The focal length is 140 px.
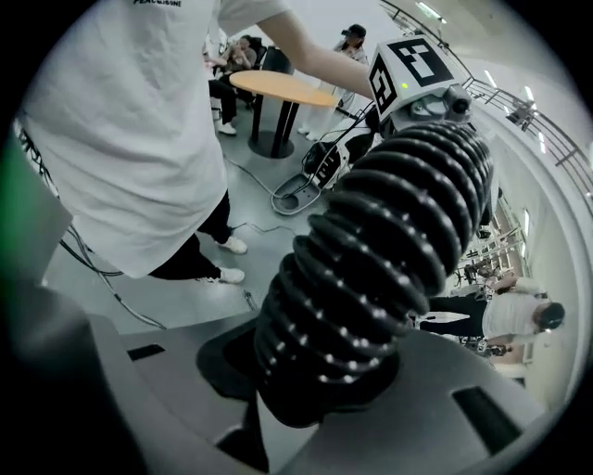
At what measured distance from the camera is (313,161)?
1227 mm

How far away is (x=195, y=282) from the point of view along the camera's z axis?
3.056ft
